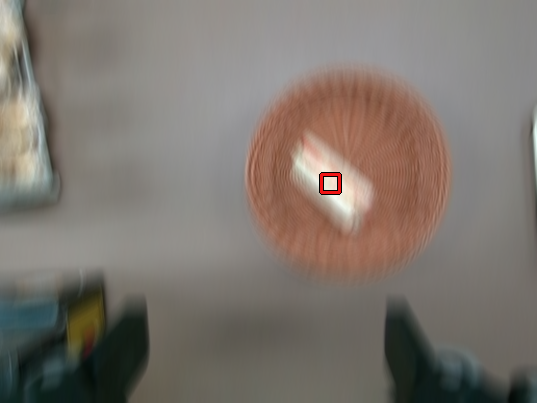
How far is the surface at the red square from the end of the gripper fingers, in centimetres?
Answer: Roughly 40.5 cm.
